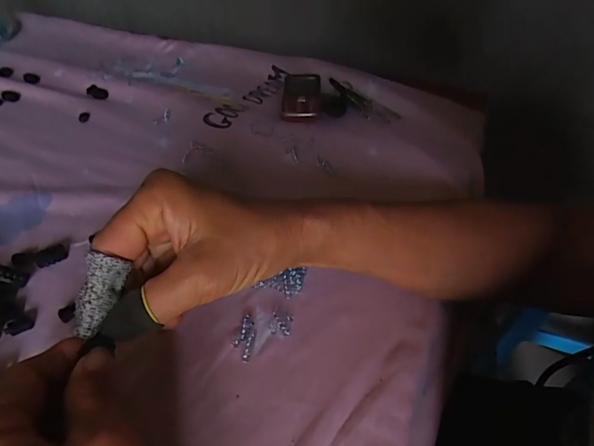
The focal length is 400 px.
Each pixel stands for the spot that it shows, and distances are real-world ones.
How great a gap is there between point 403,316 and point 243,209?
5.85 inches

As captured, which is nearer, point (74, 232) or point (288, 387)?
point (288, 387)

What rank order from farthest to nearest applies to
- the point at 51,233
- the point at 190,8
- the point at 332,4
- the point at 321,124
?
the point at 190,8 → the point at 332,4 → the point at 321,124 → the point at 51,233

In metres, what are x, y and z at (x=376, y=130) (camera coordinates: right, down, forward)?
(0.098, -0.114, 0.498)

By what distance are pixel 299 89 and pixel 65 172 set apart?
0.990 feet

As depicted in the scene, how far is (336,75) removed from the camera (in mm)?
563

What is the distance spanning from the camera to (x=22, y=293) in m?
0.294

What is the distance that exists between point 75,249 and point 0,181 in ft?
0.445

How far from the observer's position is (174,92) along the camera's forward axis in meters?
0.531

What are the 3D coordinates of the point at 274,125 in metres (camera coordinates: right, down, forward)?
(-0.027, -0.118, 0.486)

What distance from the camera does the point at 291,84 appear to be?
1.806 ft

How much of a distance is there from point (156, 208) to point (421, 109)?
419 mm

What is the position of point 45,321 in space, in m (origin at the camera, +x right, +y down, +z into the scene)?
(-0.173, 0.068, 0.276)

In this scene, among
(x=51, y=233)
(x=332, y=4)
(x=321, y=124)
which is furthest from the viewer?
(x=332, y=4)

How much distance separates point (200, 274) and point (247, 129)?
0.305 meters

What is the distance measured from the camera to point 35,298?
0.960 ft

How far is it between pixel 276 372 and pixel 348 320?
0.065m

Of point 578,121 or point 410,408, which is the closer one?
point 410,408

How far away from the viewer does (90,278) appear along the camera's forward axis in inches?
8.00

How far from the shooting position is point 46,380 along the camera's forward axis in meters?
0.179

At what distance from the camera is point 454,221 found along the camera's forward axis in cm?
27.0

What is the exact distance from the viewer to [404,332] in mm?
279

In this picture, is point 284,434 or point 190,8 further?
point 190,8
